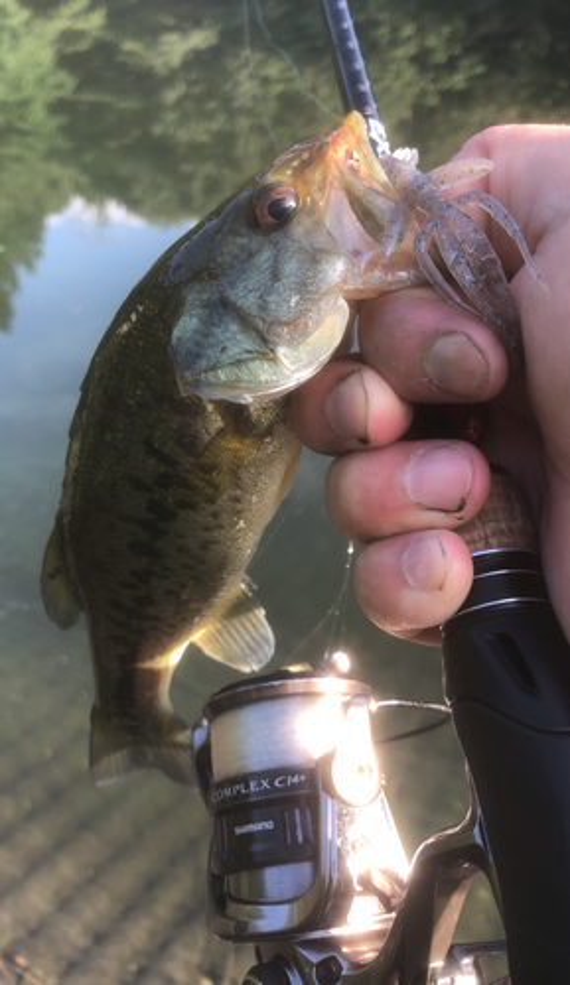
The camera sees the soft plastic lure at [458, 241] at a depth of 12.4 cm.
